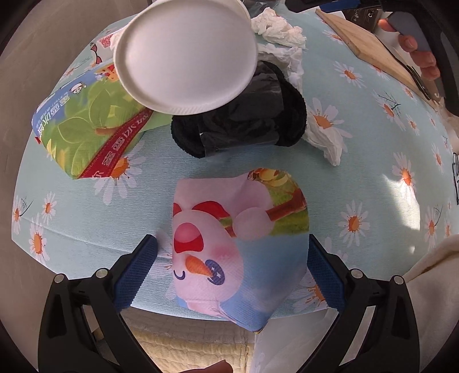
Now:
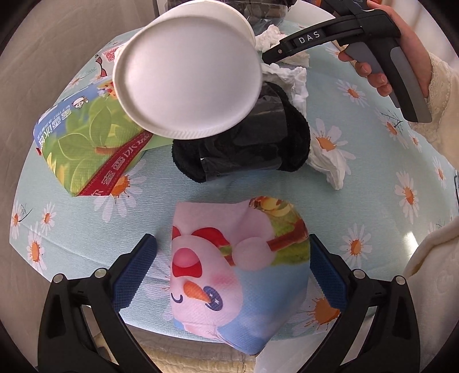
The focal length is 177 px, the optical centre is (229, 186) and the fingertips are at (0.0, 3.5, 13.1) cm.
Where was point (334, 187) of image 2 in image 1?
[331, 163]
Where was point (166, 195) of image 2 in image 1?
[166, 174]
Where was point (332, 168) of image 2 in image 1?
[329, 144]
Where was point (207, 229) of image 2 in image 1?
[207, 202]
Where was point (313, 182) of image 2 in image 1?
[311, 158]
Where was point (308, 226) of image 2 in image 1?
[306, 197]
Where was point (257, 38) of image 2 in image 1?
[252, 20]
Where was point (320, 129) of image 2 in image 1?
[317, 108]
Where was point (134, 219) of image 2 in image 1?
[135, 199]
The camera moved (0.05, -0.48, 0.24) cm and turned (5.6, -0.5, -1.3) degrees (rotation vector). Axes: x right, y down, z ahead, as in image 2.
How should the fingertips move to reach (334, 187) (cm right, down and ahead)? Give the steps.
In image 1: (331, 163)
Lens distortion: too large to triangulate
Estimated depth ≈ 11.9 cm
Right of the camera ≈ 8.1 cm
Down from the camera ≈ 0.1 cm
From the fingertips = (right, down, depth) - fingertips = (8.1, 0.1, 11.9) - (0.0, 3.5, 13.1) = (8.1, -3.4, -1.2) cm
Is that point where the fingertips would close? no
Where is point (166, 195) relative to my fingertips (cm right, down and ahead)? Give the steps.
In image 1: (166, 174)
Lens distortion: small
Corrected for the turn = (166, 174) rotated by (-5.6, 0.5, 1.3) degrees = (168, 190)
Parallax in y = 190 - 195 = -5 px, too small to triangulate
Estimated depth ≈ 12.5 cm
Right of the camera ≈ -4.6 cm
Down from the camera ≈ 0.7 cm
From the fingertips = (right, down, depth) - fingertips = (-4.6, 0.7, 12.5) - (0.0, 3.5, 13.1) = (-4.6, -2.8, -0.6) cm
Is that point where the fingertips would close? no
